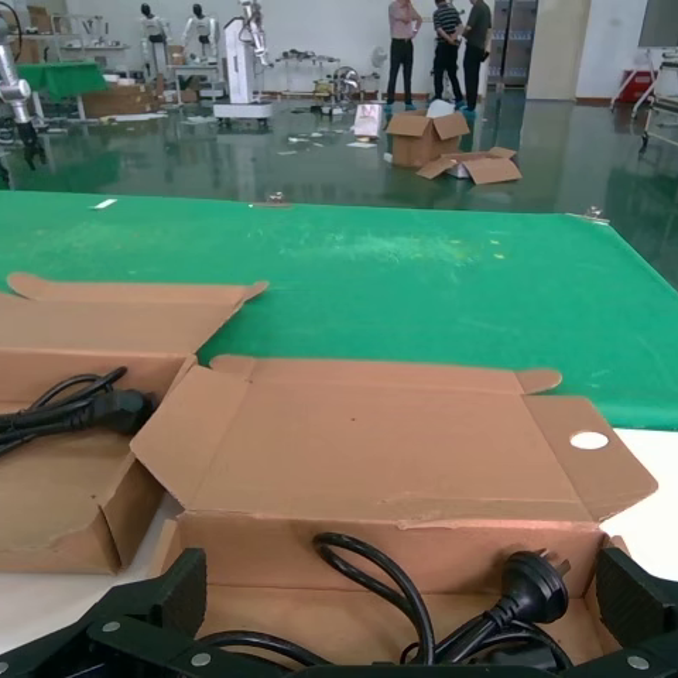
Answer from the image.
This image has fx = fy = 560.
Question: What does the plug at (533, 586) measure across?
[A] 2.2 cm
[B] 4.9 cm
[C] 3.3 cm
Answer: [C] 3.3 cm

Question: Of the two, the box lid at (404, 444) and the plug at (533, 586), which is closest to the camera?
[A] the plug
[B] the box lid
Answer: [A] the plug

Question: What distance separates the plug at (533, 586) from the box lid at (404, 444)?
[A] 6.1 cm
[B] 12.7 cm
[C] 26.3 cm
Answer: [B] 12.7 cm

